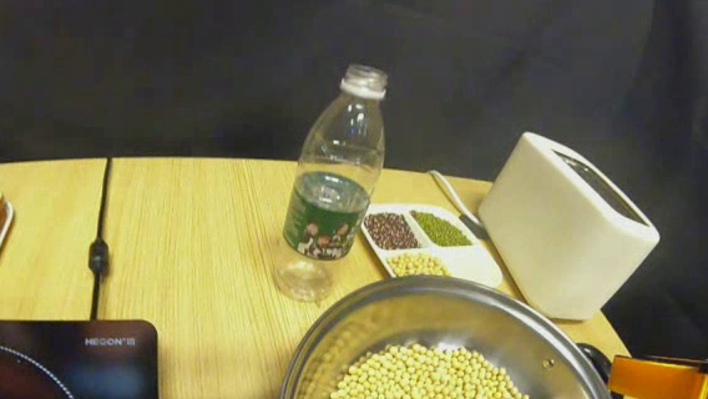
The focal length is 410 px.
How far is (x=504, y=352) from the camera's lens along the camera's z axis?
0.976 feet

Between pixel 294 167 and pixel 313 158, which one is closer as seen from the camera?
pixel 313 158

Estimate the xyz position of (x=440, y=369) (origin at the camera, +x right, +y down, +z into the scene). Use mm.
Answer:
(74, 147, 284)

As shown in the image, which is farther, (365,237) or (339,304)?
(365,237)

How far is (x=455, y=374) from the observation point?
0.285m

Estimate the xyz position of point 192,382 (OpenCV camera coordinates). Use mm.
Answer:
(-111, 145, 236)

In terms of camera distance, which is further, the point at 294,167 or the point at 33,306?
the point at 294,167

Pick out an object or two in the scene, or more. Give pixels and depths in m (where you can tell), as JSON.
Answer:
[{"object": "water bottle", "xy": [333, 192]}, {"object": "white toaster", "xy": [562, 223], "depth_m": 0.377}, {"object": "black cable", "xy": [99, 246]}, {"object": "steel pot", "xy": [375, 319], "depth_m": 0.274}]

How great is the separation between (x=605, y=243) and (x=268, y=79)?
1.525ft

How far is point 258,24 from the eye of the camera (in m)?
0.476

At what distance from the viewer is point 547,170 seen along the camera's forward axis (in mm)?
408

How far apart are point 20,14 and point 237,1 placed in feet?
0.956

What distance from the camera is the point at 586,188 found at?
1.171ft

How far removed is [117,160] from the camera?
1.519 ft

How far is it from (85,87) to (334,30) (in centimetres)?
34.6

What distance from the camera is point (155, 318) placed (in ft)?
0.900

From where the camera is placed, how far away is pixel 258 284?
33.9 cm

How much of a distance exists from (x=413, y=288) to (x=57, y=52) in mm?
530
